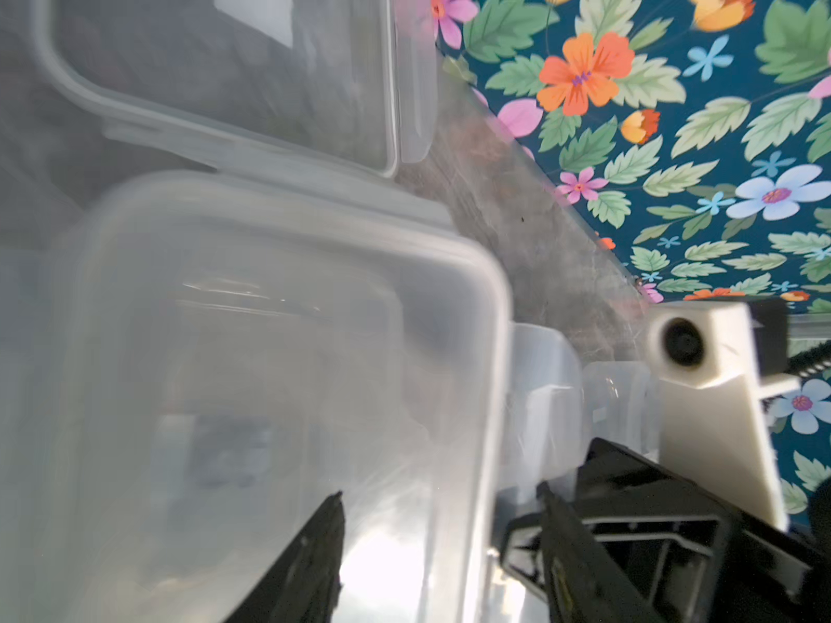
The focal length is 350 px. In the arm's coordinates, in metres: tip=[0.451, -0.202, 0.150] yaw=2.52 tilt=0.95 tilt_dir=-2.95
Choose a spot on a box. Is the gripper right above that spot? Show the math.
Box: pixel (238, 350)
Going straight down, the gripper lands at: (281, 444)
Gap right in the image ≈ -0.024 m
Gap up in the image ≈ 0.047 m
Image right, in the arm's axes = (cos(yaw), sin(yaw)) = (cos(2.52), sin(2.52)) = (-0.813, 0.582)
Image up, in the arm's axes = (-sin(yaw), cos(yaw)) = (-0.582, -0.813)
Move = gap right × image right + gap up × image up = -0.024 × (-0.813, 0.582) + 0.047 × (-0.582, -0.813) = (-0.008, -0.052) m
Goal = tip + move = (0.451, -0.202) + (-0.008, -0.052) = (0.443, -0.254) m
Length of the move = √((-0.008)² + (-0.052)²) = 0.053 m
Lined up (within 0.02 m)? 0.053 ≥ 0.02, so no
